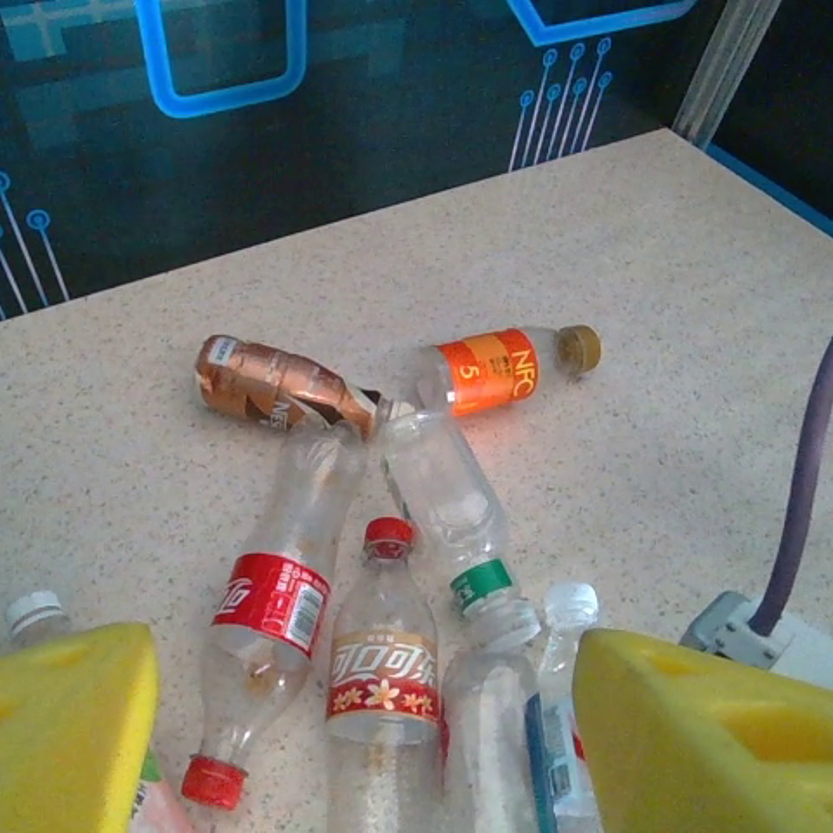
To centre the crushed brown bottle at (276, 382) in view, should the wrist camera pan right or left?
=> left
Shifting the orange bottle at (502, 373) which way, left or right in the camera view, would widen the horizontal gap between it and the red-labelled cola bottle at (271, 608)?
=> right
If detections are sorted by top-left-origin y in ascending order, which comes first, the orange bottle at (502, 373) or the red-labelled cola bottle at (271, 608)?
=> the orange bottle
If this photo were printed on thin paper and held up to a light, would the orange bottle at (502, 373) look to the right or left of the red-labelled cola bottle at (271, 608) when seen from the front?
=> right
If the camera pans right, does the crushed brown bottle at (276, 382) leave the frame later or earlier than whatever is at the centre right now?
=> earlier
